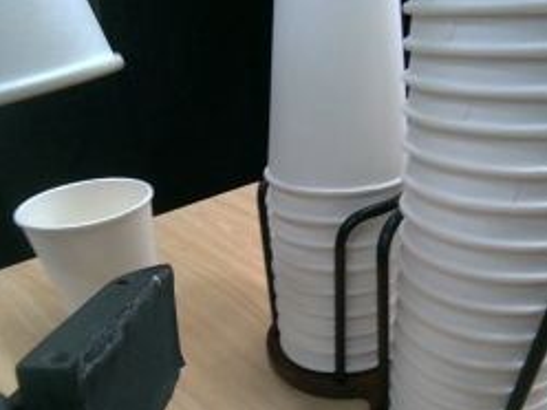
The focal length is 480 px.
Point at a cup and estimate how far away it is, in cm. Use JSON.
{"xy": [89, 245], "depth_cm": 30.2}
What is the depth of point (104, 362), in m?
0.07
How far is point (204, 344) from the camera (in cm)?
36.0
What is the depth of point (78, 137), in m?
1.14
